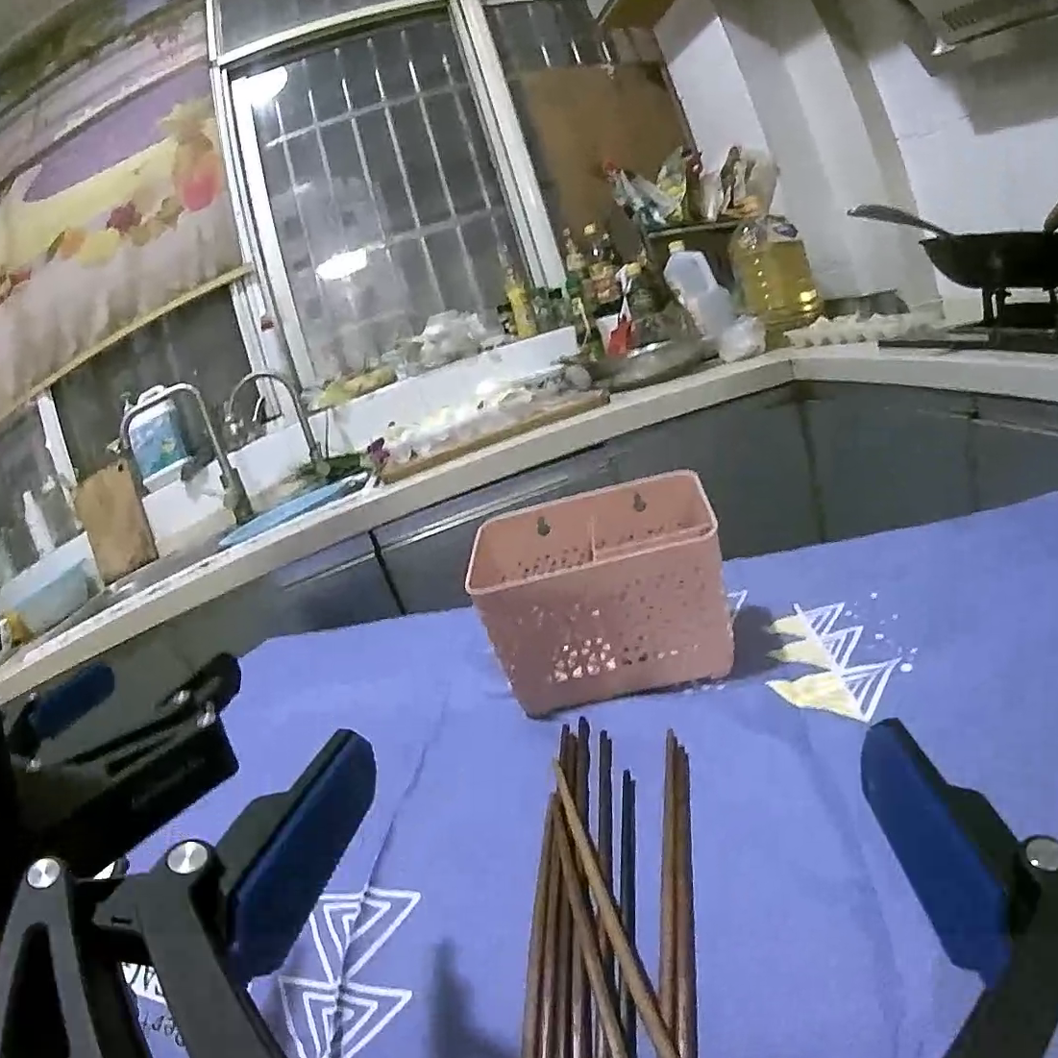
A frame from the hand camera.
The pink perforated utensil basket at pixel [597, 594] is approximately 15.7 cm in width.
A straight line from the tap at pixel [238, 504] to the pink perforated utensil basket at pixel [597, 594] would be 103.9 cm long.
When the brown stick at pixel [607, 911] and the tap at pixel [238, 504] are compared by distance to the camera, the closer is the brown stick.
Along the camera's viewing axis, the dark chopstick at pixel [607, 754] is 35.4 cm out.
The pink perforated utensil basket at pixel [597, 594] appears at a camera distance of 37.9 cm.
